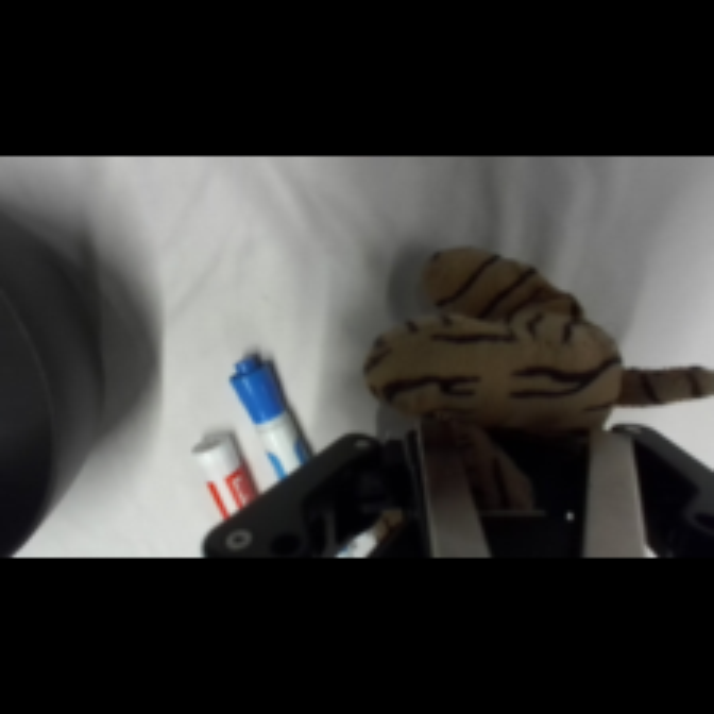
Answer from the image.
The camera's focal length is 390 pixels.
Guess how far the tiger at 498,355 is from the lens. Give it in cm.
about 11.3 cm
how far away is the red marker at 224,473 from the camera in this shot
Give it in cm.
about 18.4 cm
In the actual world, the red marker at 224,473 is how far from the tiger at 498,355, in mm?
about 139 mm
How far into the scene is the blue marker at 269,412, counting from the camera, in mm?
about 174 mm
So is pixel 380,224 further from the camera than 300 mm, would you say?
no
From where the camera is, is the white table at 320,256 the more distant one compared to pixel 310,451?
no
